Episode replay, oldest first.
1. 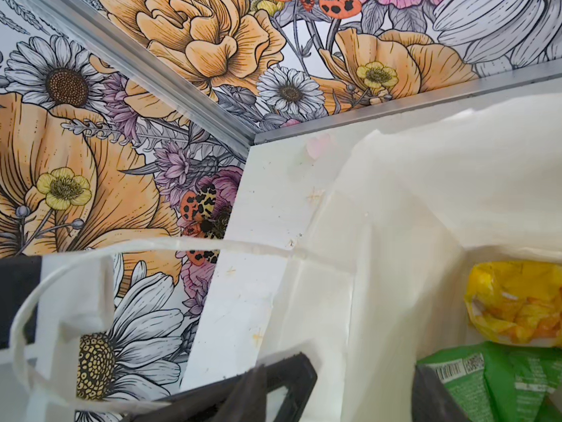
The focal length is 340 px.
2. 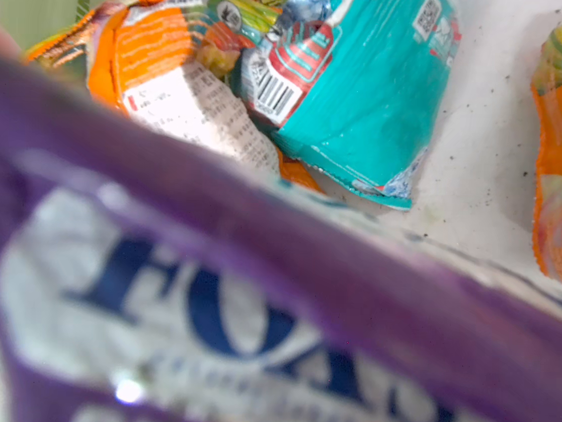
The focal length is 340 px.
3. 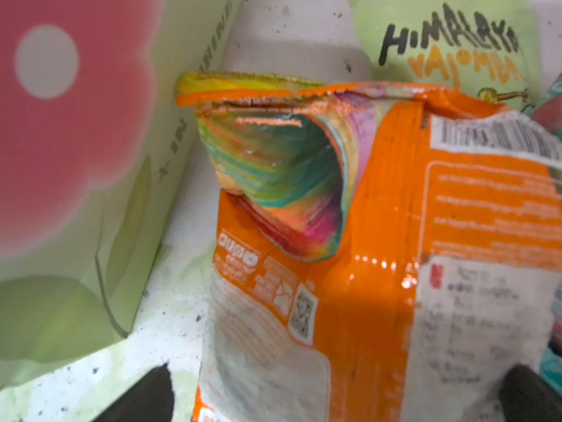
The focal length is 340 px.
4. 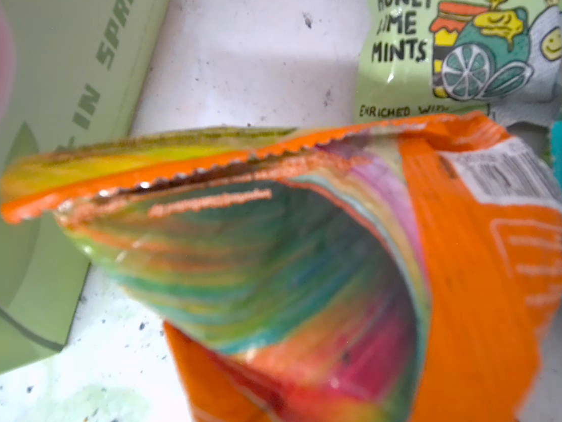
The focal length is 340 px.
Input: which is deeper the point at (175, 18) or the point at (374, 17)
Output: the point at (175, 18)
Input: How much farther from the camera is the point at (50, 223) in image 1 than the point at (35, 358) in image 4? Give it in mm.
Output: 413 mm
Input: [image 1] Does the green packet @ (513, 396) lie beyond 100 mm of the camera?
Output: yes
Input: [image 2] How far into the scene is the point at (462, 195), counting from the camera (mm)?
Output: 155 mm
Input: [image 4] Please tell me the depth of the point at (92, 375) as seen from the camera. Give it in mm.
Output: 144 mm
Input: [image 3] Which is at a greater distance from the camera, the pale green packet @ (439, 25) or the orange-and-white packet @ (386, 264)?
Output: the pale green packet
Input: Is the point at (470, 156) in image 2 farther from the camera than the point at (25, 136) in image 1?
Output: no
